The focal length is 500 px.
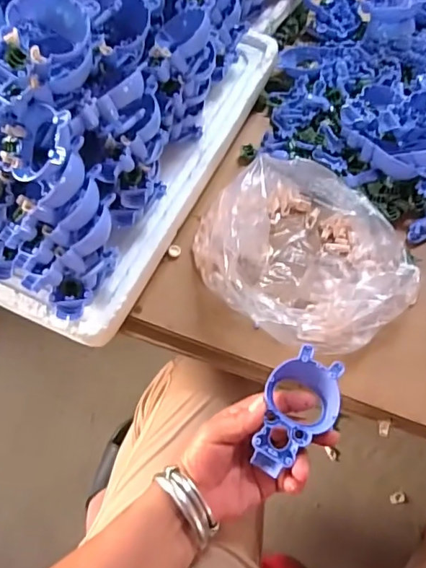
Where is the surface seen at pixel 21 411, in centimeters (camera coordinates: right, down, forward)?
(-32.8, 21.7, 88.6)

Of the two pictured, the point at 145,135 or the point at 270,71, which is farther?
the point at 270,71

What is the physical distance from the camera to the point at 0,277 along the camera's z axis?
0.44 metres

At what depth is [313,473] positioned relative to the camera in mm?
852

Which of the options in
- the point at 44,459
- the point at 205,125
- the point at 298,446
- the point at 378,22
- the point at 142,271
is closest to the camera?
the point at 298,446

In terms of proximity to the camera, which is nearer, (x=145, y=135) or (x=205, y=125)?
(x=145, y=135)

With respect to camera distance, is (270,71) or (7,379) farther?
(7,379)

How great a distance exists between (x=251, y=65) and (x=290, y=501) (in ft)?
2.19

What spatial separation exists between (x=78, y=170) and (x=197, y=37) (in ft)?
0.60

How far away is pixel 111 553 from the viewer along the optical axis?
366mm

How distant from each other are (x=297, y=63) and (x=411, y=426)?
17.84 inches

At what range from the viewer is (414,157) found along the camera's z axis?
50.7 cm

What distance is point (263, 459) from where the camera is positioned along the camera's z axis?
411mm

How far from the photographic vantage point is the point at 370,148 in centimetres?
52.4

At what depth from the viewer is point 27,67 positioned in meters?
0.37

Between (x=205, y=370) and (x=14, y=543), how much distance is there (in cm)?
51.6

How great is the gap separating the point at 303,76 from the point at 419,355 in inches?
13.77

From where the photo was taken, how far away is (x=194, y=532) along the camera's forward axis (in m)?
0.40

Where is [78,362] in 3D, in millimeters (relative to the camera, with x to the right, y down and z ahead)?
(-241, 140, 918)

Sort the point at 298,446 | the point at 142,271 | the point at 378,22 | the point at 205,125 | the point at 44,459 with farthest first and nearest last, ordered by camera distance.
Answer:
the point at 44,459 > the point at 378,22 > the point at 205,125 > the point at 142,271 > the point at 298,446

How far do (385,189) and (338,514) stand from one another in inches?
21.65

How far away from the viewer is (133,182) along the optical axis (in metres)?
0.46

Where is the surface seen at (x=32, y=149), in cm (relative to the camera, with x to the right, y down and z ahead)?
(-14.8, -11.0, 41.2)
